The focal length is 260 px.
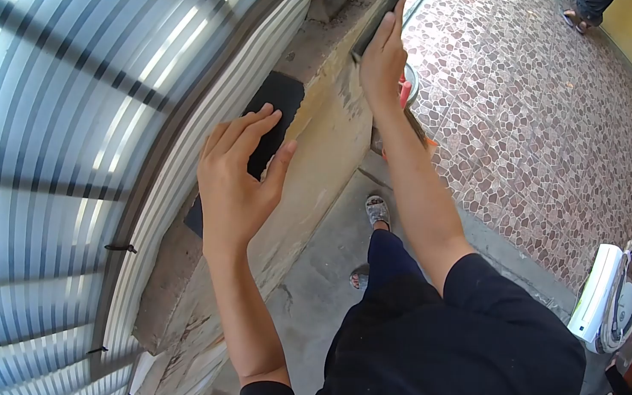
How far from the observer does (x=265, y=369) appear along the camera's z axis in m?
0.32

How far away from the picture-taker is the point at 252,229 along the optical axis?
0.890 feet

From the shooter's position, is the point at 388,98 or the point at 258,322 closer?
the point at 258,322

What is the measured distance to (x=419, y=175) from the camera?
14.15 inches

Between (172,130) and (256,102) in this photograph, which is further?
(256,102)

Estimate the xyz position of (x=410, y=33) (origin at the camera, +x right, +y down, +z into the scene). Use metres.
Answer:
(0.640, -1.120, 1.466)

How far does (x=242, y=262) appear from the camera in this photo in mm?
282

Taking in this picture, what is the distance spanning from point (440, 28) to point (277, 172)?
1.88 m

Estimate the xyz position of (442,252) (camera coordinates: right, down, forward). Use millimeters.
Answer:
(183, 83, 349)

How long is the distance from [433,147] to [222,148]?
1408 mm

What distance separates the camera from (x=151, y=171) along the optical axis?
8.95 inches

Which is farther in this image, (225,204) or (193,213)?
(193,213)

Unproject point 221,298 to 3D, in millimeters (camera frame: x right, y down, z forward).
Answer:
(-117, 125, 293)

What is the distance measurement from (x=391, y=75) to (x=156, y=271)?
0.44 meters

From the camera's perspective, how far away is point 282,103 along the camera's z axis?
29.8 centimetres

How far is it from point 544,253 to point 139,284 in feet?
6.37

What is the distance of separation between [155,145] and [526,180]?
5.857ft

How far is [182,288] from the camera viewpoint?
1.023 ft

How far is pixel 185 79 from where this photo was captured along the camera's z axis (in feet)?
0.65

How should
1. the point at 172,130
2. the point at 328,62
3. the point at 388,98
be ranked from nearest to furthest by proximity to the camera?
the point at 172,130 → the point at 328,62 → the point at 388,98

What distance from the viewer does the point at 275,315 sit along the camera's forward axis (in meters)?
1.42

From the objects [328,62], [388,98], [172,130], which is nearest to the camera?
[172,130]

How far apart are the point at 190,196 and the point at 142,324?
246 millimetres
